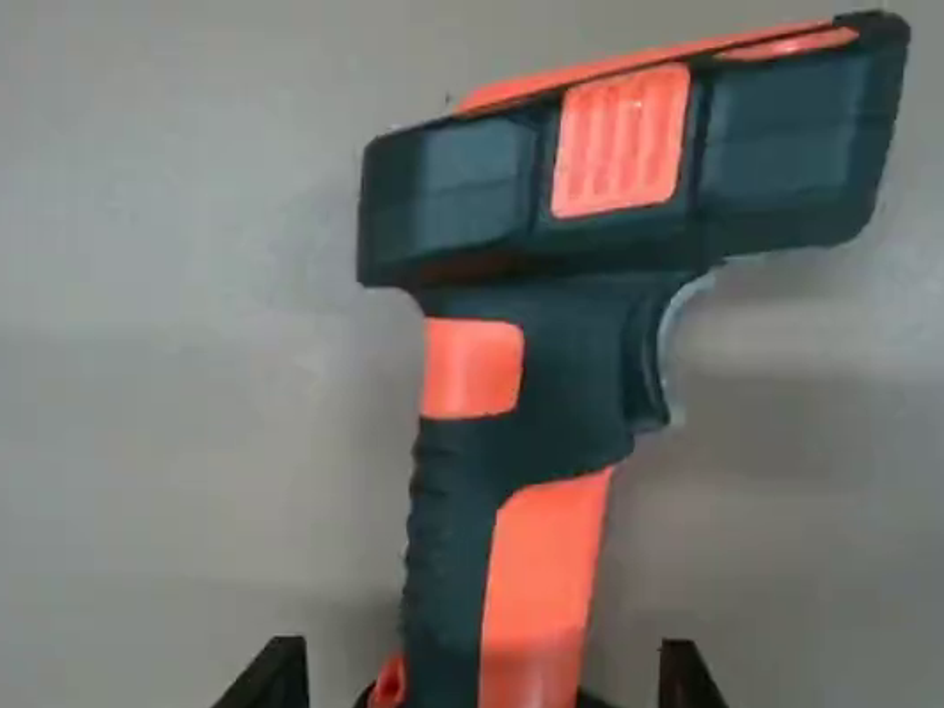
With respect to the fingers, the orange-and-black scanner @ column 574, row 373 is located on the right.
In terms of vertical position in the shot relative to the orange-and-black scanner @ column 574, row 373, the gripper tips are further down.
